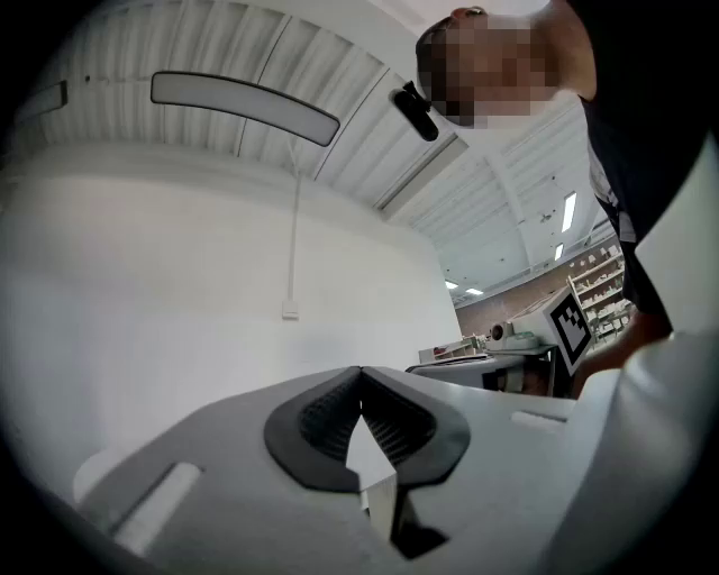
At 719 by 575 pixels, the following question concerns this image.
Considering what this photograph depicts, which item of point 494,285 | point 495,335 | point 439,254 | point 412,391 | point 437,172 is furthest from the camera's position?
point 494,285

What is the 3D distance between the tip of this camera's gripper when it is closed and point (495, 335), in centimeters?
16.2

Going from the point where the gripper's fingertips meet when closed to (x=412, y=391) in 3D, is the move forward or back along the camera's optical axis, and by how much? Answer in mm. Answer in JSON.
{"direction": "back", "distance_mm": 40}

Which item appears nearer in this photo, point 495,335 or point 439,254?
point 495,335

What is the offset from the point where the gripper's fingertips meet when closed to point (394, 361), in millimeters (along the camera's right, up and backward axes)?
(254, -489, -1034)

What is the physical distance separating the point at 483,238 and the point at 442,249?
2.552 ft

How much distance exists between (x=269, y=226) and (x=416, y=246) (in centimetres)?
168.2

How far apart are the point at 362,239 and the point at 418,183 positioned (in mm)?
832

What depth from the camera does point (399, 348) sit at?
1.21 m

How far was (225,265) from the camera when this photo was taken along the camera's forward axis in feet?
2.54

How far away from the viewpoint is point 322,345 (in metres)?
0.92

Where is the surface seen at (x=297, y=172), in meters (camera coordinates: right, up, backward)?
(-0.557, 1.035, -1.324)

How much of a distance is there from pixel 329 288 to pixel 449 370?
3.305 ft

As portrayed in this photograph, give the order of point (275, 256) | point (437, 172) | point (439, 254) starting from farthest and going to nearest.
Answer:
1. point (439, 254)
2. point (437, 172)
3. point (275, 256)

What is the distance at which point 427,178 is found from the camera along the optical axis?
1406 millimetres

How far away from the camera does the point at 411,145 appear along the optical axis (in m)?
1.23

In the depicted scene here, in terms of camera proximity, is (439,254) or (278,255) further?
(439,254)

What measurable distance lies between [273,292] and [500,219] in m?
3.12

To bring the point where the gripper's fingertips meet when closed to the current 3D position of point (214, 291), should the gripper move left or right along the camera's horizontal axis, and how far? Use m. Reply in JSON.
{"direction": "left", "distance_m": 0.730}

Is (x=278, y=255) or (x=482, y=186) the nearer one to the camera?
(x=278, y=255)

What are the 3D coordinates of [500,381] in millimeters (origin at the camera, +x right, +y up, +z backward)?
(115, -77, -102)

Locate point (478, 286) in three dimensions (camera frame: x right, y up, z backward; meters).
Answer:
(3.606, -0.033, -4.494)

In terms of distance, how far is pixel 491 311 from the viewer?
4594mm

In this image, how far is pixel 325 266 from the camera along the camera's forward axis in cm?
114.3

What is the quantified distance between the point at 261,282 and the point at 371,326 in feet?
2.48

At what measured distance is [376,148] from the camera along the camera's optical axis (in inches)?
49.32

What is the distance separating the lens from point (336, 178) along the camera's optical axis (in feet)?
4.88
